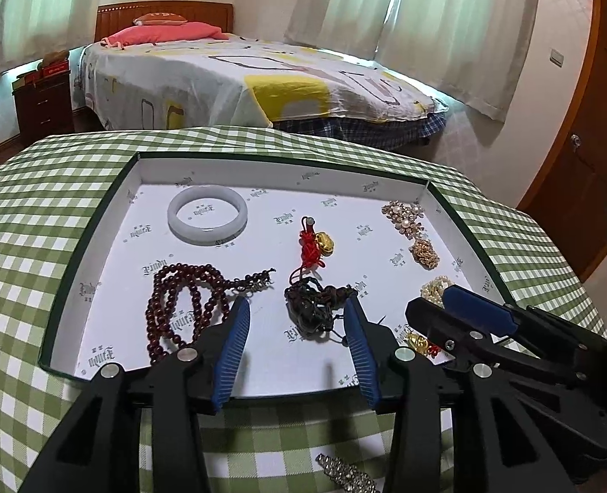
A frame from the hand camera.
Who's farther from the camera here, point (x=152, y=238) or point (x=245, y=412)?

Of point (x=152, y=238) and point (x=245, y=412), the more remote from the camera is point (x=152, y=238).

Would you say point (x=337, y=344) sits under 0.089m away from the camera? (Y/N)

N

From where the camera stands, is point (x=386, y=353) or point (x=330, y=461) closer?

In this photo, of point (x=386, y=353) and point (x=330, y=461), the one closer to the camera is point (x=386, y=353).

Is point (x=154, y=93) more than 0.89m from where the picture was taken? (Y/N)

N

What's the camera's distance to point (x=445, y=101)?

The depth at point (x=445, y=101) is 1.284m.

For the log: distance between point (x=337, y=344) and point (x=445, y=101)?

As the crow flies, point (x=337, y=344) to point (x=445, y=101) is 1.687m.

